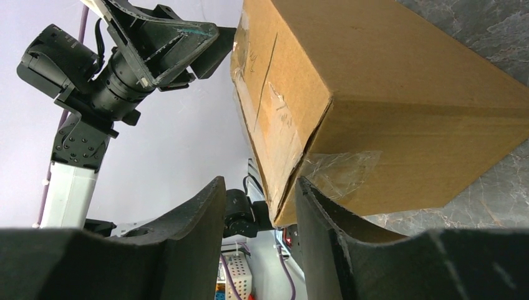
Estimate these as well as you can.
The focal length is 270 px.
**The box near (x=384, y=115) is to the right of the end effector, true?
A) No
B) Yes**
B

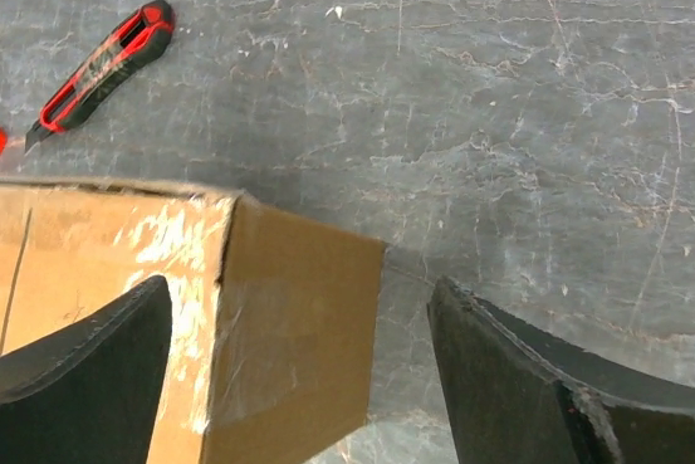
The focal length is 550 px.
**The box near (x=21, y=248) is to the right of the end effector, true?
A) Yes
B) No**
B

